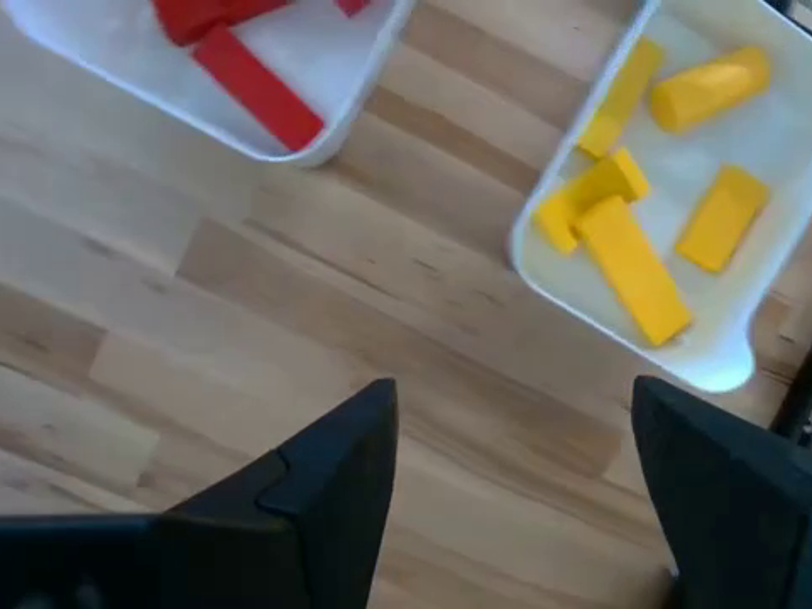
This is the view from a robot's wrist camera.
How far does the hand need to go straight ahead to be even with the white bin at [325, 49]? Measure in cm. 24.3 cm
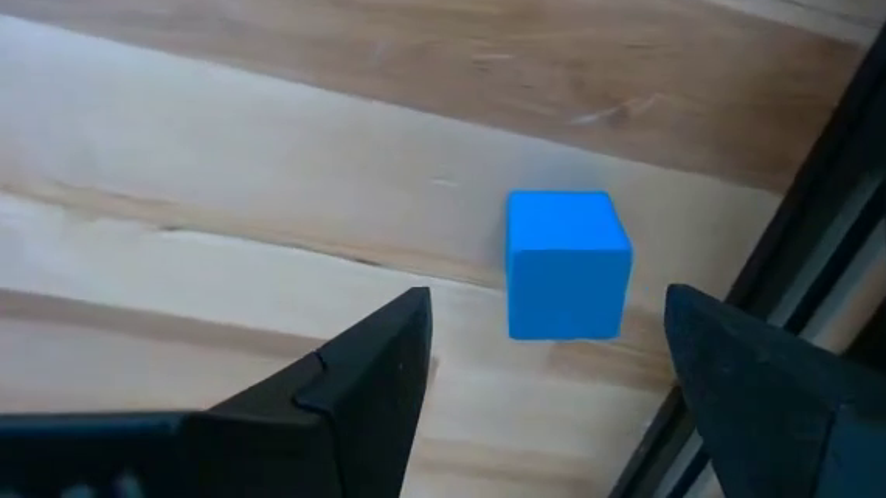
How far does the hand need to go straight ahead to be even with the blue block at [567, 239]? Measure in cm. 1.9 cm
